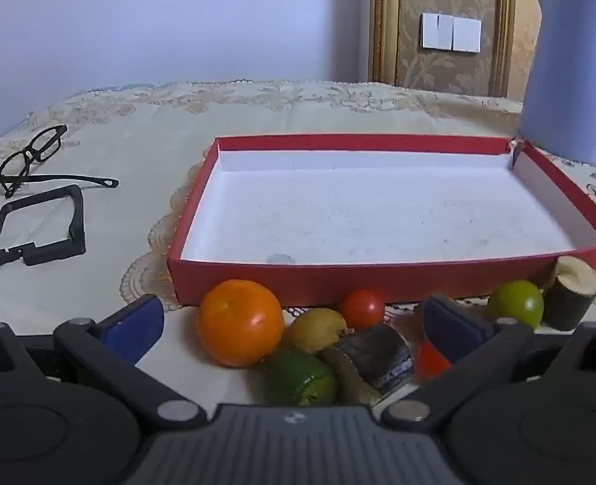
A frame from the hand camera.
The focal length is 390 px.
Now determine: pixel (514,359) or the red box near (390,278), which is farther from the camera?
red box near (390,278)
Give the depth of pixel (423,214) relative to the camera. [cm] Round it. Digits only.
31
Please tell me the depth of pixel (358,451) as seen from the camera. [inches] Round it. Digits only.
2
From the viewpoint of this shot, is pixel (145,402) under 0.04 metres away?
no
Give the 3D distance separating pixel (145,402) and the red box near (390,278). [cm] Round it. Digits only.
17
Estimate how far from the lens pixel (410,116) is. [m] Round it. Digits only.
0.52
